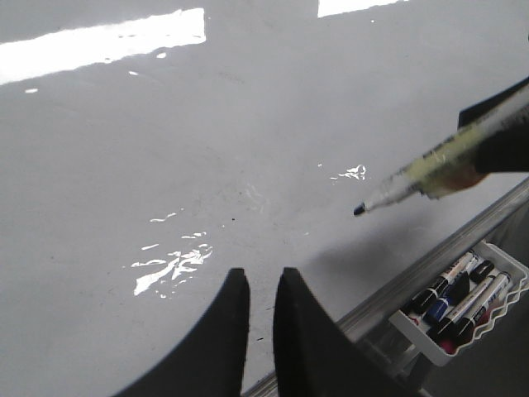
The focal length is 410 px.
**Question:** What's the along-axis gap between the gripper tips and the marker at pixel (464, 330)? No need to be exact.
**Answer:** Close to 11 inches.

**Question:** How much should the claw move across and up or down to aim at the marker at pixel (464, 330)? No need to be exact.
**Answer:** 9 inches right and 10 inches down should do it.

